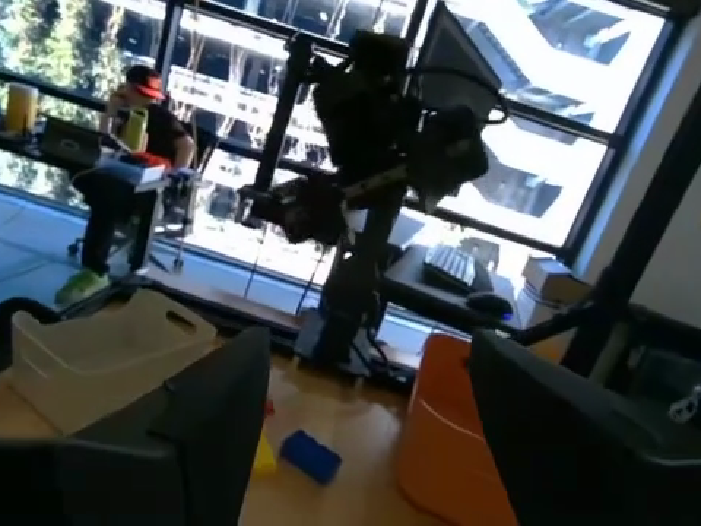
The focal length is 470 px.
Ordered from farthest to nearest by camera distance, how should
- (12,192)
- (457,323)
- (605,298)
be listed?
(12,192) → (457,323) → (605,298)

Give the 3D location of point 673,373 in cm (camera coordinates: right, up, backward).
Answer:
(219.8, -75.3, -330.2)

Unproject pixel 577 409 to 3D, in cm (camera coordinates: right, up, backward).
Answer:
(3.2, -2.1, -6.7)

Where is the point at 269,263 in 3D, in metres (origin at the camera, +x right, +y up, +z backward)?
(-0.604, -0.006, -3.474)

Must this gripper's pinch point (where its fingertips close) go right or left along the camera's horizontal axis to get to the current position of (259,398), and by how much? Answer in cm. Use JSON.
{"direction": "left", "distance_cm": 2.2}

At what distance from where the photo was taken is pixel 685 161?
0.658 metres

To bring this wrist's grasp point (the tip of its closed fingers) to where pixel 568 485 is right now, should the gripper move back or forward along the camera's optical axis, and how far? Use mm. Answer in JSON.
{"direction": "back", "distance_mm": 40}

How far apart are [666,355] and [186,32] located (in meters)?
3.972

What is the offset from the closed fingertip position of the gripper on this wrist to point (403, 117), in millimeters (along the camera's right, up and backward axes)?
(46, 159, -346)

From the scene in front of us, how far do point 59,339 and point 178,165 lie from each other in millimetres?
2172

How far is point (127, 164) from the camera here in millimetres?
2013

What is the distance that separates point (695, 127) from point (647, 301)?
291.3 cm

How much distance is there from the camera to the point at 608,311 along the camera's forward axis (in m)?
0.715

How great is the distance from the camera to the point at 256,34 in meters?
3.186

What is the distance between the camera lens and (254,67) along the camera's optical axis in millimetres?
3240

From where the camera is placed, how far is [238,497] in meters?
0.081

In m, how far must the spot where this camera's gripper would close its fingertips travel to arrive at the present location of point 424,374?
0.656

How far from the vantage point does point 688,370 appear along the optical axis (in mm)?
3260

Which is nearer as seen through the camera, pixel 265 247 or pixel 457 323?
pixel 457 323

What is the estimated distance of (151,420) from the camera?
62 millimetres

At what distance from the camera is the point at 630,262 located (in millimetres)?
694

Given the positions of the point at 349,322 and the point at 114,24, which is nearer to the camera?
the point at 349,322

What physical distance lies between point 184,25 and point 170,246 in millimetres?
1517

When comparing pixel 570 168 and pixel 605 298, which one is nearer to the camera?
pixel 605 298

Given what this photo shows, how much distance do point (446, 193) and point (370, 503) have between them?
35.0 centimetres

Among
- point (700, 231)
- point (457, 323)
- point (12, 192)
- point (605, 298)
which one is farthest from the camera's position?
point (12, 192)

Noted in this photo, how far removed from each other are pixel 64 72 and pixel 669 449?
4030 mm
